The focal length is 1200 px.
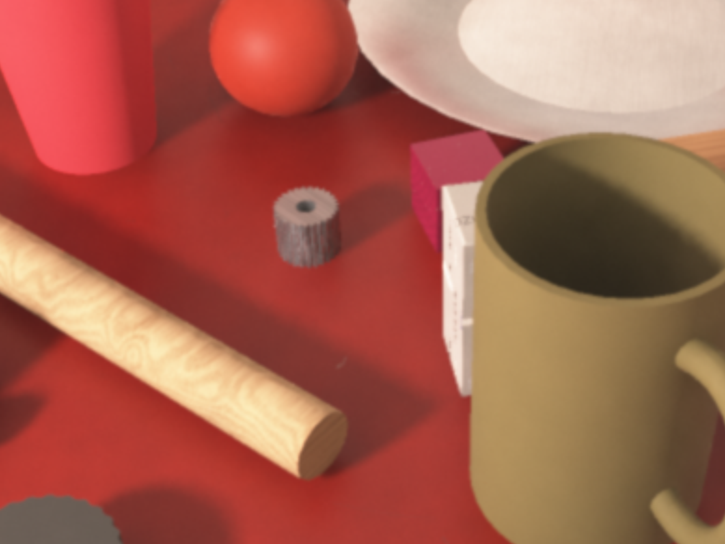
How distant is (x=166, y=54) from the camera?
0.617m

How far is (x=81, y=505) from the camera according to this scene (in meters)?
0.376

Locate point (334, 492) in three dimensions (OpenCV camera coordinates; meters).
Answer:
(-0.009, 0.073, 0.402)

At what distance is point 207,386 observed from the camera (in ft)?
1.349

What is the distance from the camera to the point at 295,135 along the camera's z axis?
0.559 meters

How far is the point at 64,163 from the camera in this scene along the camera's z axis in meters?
0.540

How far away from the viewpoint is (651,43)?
1.978 feet

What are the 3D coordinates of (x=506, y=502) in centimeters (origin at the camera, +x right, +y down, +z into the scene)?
(4.5, 7.2, 37.3)

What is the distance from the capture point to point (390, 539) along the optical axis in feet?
1.268

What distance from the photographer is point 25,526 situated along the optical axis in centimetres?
37.2

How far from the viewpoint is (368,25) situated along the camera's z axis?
59.7cm
